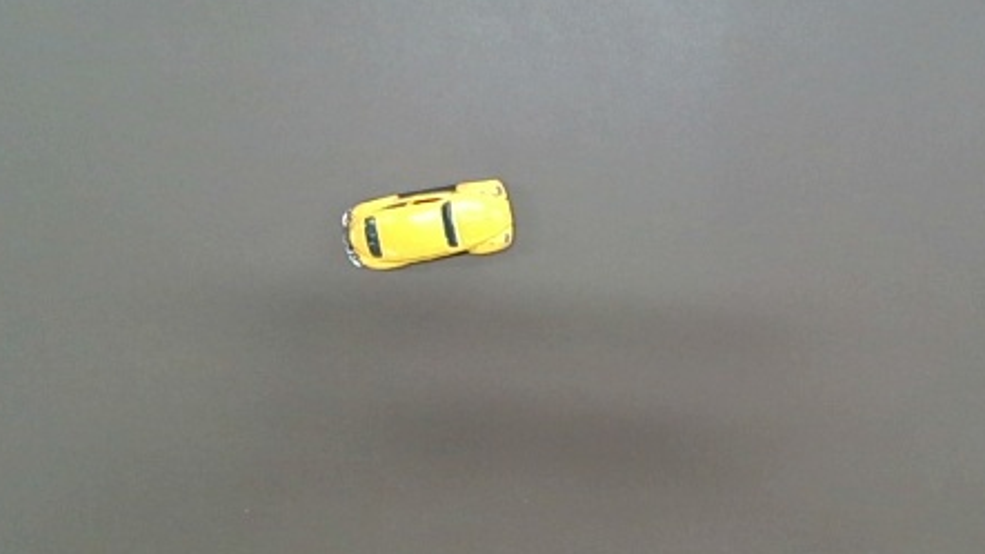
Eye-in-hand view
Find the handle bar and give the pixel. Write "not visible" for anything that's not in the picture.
not visible

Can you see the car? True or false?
true

